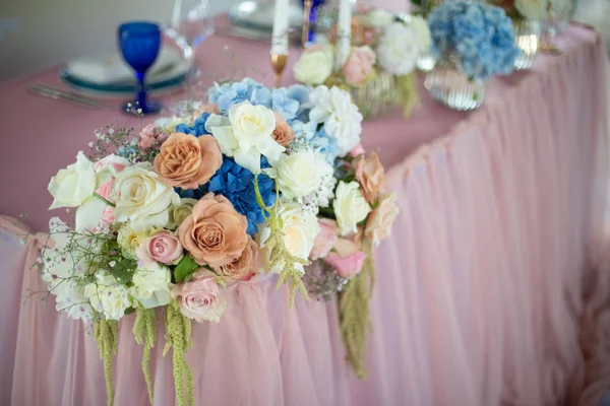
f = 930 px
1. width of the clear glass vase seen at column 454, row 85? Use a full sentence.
The width of the clear glass vase seen at column 454, row 85 is 0.13 m.
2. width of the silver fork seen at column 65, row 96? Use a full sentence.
The width of the silver fork seen at column 65, row 96 is 0.02 m.
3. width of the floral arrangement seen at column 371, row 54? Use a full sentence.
The width of the floral arrangement seen at column 371, row 54 is 0.27 m.
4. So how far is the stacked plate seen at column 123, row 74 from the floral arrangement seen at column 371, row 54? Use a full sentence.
The stacked plate seen at column 123, row 74 and the floral arrangement seen at column 371, row 54 sit about 0.52 m from each other.
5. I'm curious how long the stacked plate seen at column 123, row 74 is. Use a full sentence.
Lengthwise, the stacked plate seen at column 123, row 74 comes in at around 0.26 m.
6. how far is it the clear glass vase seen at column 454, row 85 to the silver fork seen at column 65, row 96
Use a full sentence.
Measured in 3D, the distance from the clear glass vase seen at column 454, row 85 to the silver fork seen at column 65, row 96 is 0.80 m.
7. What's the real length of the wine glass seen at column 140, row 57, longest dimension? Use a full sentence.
In real life, the wine glass seen at column 140, row 57 is about 0.18 m long.
